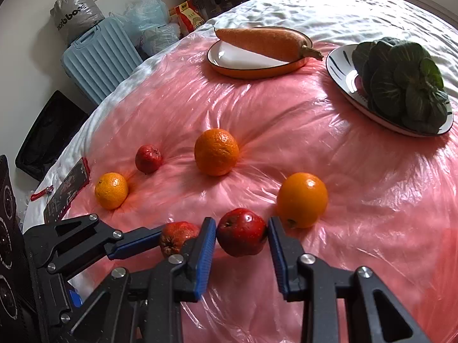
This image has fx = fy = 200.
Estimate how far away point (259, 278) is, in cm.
12.5
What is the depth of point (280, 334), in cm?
9.4
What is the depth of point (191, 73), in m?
0.275
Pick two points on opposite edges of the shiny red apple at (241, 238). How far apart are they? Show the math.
True size ≈ 3.1 cm
Edges: (241, 207), (241, 256)
Size in the image = 256 - 207 = 49 px
